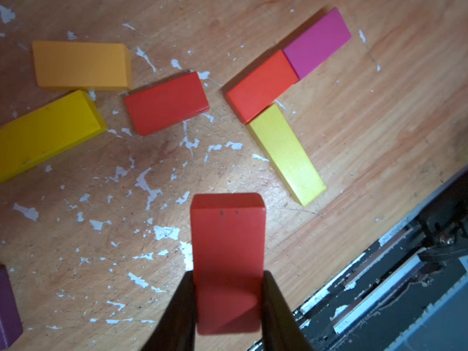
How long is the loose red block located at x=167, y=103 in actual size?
about 61 mm

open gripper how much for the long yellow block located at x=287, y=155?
about 31 mm

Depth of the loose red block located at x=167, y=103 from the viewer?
about 154 mm

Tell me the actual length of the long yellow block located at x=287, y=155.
about 88 mm

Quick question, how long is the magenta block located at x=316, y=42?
about 60 mm

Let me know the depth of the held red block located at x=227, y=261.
about 81 mm

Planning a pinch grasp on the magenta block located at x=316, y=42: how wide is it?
about 28 mm

